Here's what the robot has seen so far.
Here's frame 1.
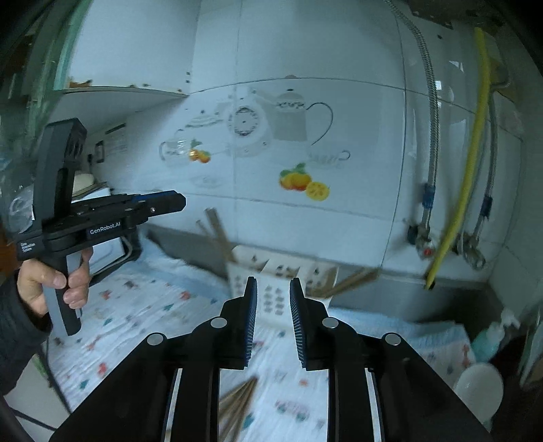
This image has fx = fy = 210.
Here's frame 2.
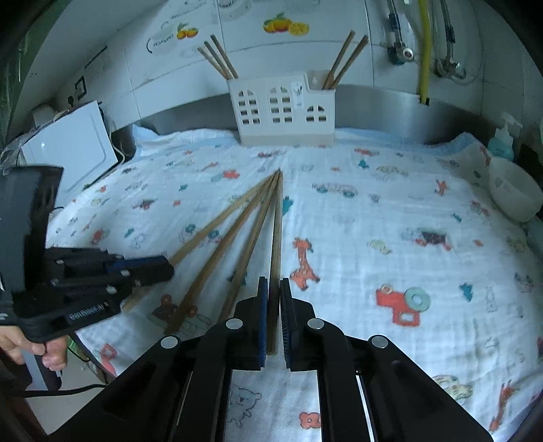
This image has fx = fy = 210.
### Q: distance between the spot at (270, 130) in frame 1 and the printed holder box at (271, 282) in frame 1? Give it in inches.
10.9 inches

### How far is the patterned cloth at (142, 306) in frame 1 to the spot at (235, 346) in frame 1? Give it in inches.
18.6 inches

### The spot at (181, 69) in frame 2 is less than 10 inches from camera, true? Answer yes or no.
no

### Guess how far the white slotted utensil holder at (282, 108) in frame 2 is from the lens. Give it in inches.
12.8 inches

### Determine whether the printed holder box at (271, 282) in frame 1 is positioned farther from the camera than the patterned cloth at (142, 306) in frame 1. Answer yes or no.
no

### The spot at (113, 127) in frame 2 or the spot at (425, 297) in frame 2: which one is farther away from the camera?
the spot at (113, 127) in frame 2

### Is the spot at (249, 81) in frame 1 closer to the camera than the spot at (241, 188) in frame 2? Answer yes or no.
no

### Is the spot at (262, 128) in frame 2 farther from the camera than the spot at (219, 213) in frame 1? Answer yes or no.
no

